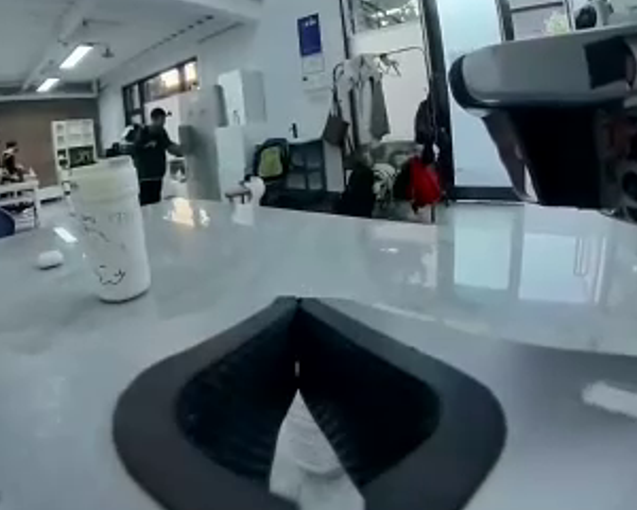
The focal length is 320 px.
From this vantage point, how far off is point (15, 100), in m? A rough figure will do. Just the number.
4.4
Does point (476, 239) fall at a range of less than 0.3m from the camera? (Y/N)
N.
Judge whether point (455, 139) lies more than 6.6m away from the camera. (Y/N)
N.
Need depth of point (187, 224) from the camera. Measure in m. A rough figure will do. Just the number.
0.7
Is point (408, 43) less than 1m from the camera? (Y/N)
N.
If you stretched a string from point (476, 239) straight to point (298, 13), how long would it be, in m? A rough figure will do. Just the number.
3.7
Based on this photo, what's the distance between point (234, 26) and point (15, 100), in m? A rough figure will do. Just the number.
5.2
